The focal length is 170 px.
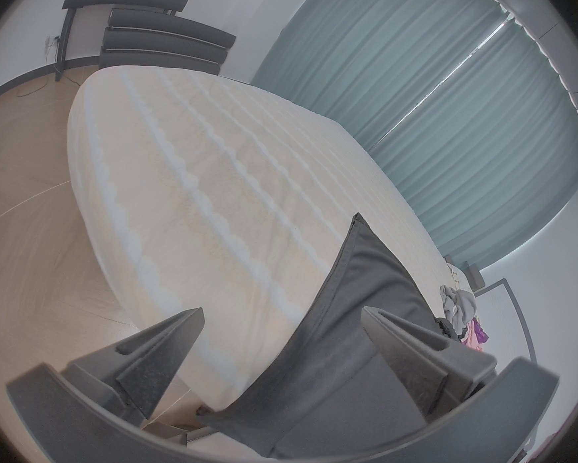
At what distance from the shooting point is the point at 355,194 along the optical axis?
422 mm

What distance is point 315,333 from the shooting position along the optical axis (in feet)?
0.50

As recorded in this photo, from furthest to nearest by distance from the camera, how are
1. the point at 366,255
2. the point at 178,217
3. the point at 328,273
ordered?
the point at 366,255 > the point at 328,273 > the point at 178,217

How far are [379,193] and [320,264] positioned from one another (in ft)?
1.76

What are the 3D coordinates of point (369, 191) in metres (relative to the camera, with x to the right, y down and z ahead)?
(0.264, -0.131, 0.530)

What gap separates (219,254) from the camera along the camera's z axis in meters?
0.14

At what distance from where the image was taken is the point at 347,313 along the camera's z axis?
0.19 meters

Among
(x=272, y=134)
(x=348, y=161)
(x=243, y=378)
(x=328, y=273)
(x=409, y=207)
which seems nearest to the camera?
(x=243, y=378)

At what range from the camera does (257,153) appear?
25.6 cm

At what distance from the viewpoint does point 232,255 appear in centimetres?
15.1

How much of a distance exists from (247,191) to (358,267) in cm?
19.3

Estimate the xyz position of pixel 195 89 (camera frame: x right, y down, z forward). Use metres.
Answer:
(-0.187, -0.289, 0.257)

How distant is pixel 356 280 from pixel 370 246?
0.10 m

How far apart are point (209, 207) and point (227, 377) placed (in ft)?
0.49

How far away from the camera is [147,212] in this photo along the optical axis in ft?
0.40

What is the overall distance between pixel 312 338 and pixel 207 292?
0.10 meters

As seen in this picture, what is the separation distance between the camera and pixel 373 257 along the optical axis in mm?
295

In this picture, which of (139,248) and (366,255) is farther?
(366,255)

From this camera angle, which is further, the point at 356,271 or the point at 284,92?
the point at 284,92

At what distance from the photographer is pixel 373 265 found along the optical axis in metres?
0.28

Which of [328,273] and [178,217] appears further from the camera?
[328,273]

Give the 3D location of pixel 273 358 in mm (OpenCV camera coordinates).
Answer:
(-12, 106, 124)

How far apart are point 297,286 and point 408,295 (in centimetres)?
29.5
